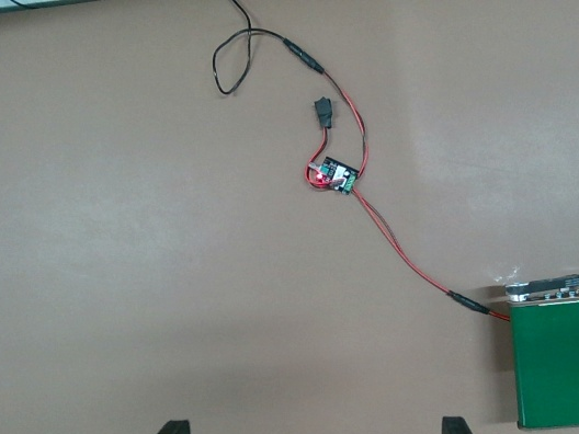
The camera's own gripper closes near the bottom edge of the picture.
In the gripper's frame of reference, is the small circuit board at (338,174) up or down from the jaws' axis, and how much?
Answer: Up: 15.0 centimetres
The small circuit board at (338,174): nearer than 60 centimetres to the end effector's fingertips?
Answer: Yes
